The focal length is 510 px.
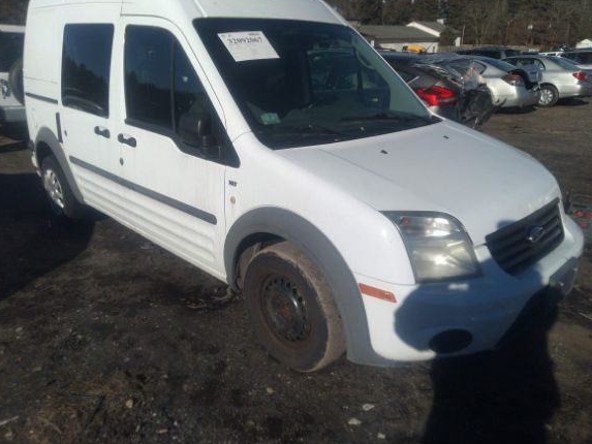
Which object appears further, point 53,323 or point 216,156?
point 53,323

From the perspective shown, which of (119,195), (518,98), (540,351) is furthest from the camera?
(518,98)

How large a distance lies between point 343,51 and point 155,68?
1.37 m

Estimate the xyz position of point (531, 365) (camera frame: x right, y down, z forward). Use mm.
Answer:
(1440, 875, 3113)

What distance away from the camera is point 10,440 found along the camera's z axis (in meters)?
2.54

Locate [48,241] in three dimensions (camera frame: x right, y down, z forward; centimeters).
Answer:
(-241, 19, 501)

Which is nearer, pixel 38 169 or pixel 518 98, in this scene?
pixel 38 169

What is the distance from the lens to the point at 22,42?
338 inches

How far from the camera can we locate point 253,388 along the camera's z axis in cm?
291

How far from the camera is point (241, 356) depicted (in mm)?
3199

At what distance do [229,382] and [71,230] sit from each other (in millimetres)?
3106

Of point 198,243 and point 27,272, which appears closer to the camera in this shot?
point 198,243

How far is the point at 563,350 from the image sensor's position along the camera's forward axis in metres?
3.25

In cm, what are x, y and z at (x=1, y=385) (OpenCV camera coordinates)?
(-169, 94, 294)

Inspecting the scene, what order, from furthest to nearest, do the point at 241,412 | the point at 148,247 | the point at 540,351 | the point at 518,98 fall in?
the point at 518,98 → the point at 148,247 → the point at 540,351 → the point at 241,412

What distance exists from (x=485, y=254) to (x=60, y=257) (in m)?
3.74

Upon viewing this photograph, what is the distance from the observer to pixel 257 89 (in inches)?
122

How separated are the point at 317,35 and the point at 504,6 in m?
74.1

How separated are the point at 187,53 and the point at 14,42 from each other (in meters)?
7.02

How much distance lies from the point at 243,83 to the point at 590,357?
273cm

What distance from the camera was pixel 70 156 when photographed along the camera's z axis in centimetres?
461

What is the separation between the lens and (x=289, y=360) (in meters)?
3.01

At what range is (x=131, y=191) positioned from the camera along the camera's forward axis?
388 cm
